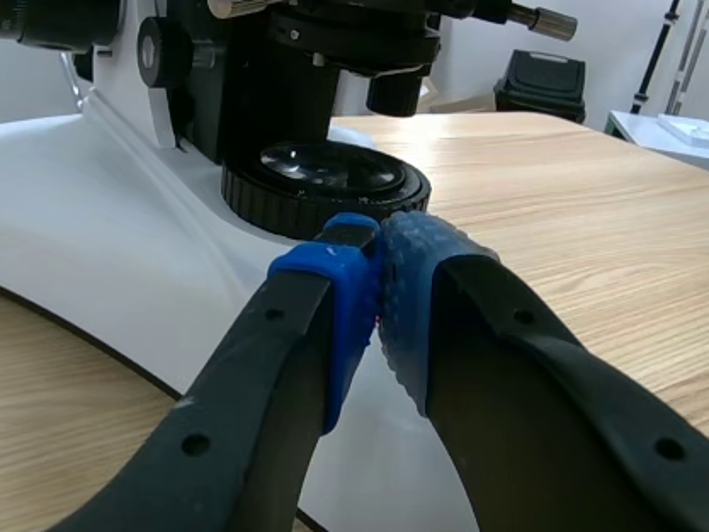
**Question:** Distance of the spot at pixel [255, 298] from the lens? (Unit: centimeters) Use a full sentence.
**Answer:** The range from the camera to the spot at pixel [255, 298] is 9.8 cm.

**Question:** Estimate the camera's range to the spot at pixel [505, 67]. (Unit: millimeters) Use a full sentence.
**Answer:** The spot at pixel [505, 67] is at a depth of 2258 mm.

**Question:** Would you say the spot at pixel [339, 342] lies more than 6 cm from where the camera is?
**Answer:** Yes.

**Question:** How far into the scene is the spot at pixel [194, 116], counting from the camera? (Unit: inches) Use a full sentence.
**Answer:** Along the camera's viewing axis, the spot at pixel [194, 116] is 9.2 in out.

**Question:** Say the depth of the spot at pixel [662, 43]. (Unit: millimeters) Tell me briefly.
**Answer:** The spot at pixel [662, 43] sits 2484 mm from the camera.

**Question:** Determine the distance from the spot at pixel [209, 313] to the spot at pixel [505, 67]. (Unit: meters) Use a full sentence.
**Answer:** In the real scene, the spot at pixel [209, 313] and the spot at pixel [505, 67] are separated by 2.250 m, point to point.

